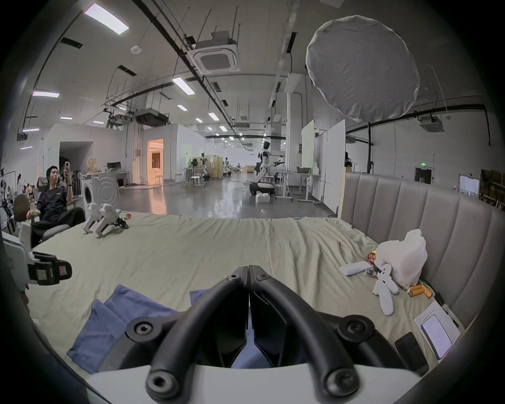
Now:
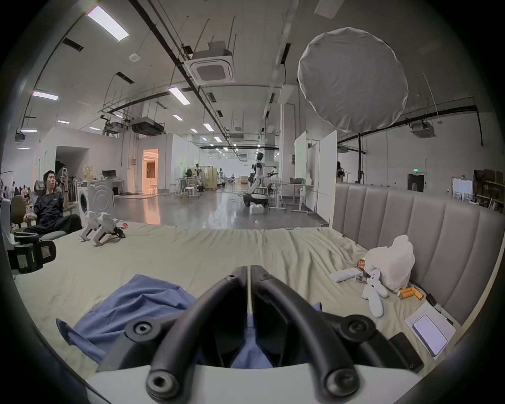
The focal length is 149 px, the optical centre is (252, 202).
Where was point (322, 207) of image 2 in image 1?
[329, 197]
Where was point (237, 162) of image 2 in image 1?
[243, 151]
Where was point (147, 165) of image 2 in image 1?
[153, 156]
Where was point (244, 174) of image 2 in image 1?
[250, 163]
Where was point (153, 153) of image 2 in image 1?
[158, 144]
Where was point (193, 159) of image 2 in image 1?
[199, 148]
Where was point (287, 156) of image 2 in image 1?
[293, 145]
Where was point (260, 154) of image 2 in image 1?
[267, 143]
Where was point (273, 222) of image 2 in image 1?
[280, 212]
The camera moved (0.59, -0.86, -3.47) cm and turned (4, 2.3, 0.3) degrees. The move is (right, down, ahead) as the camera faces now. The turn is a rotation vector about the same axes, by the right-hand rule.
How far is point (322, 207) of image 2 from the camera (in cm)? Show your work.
In image 1: (329, 197)
Lens distortion: too large to triangulate
Depth by eye ≈ 296.3 cm
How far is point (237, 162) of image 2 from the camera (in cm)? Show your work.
In image 1: (243, 151)
Lens distortion: small
Corrected for the turn = (243, 151) rotated by (-4, -2.3, -0.3) degrees = (237, 162)
Shift in x = 237 - 237 = 0 px, too small to triangulate
Depth by eye ≈ 687.3 cm
